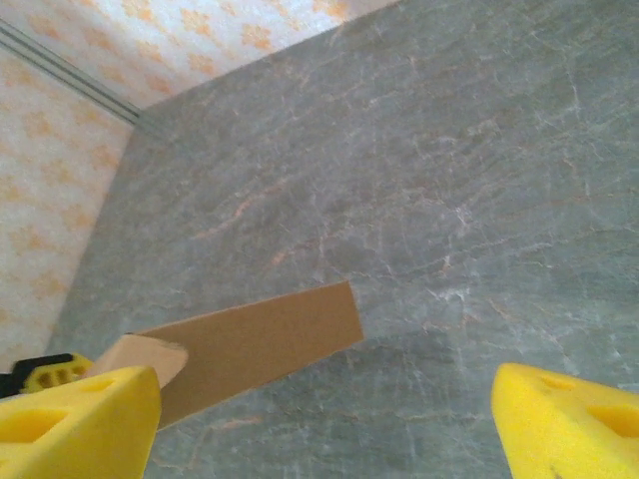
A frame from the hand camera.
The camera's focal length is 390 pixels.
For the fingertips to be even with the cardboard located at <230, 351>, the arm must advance 8.0 cm.
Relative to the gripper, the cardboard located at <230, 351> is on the left.
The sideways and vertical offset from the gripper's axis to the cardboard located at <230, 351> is 4.7 cm to the left and 6.4 cm down.
